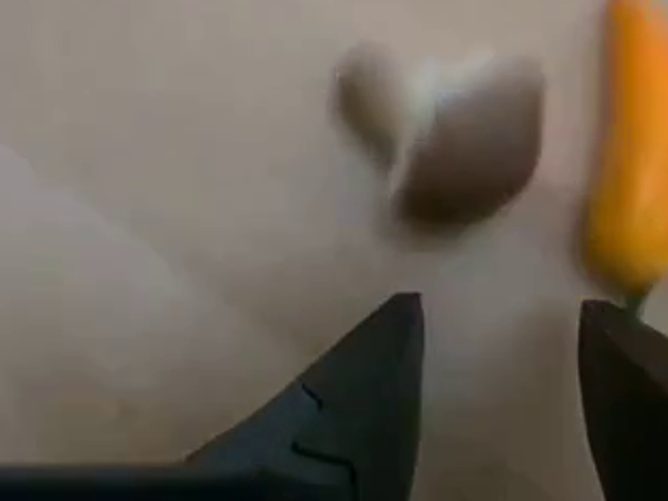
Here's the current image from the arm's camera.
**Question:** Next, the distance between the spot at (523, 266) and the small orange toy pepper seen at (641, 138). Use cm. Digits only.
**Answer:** 2.8

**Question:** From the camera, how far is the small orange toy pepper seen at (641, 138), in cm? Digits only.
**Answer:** 10.3

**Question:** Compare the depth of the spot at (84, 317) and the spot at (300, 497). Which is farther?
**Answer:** spot at (84, 317)

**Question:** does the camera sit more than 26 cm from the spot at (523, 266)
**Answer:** Nope

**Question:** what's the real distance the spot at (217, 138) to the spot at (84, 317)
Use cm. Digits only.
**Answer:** 3.2

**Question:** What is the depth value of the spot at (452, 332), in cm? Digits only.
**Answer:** 10.8

